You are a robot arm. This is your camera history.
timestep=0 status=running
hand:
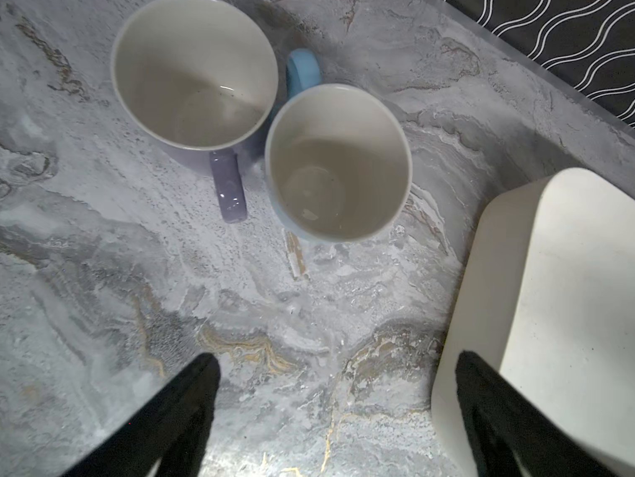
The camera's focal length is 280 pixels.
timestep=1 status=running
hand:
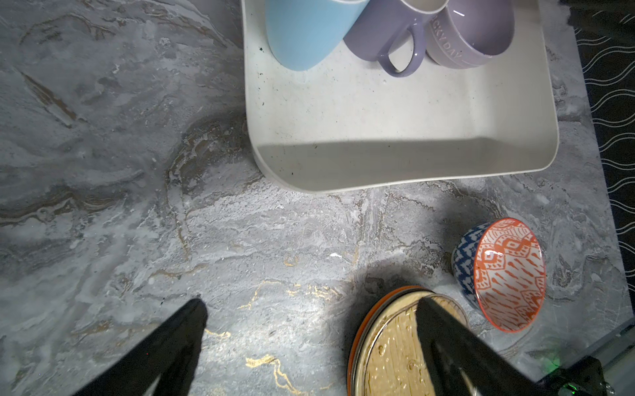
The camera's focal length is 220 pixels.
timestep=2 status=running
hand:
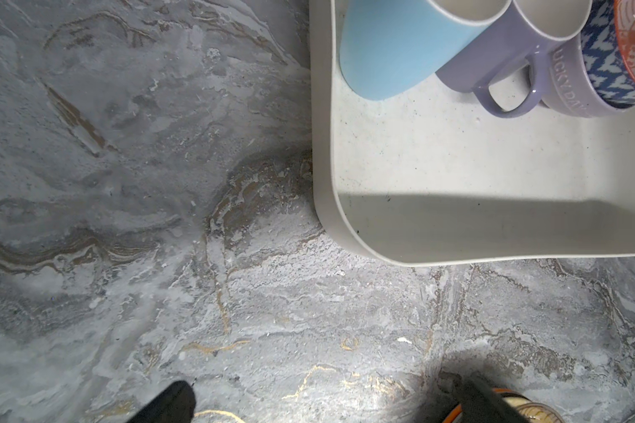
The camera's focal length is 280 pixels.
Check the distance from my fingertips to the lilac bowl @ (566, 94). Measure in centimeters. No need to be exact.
Around 34 centimeters.
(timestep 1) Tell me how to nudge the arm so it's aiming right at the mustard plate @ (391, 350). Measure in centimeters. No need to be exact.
Right by 8 centimeters, down by 16 centimeters.
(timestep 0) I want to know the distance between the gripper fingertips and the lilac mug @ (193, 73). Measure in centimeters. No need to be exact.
Around 23 centimeters.
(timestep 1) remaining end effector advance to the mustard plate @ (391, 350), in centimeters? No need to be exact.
Around 7 centimeters.
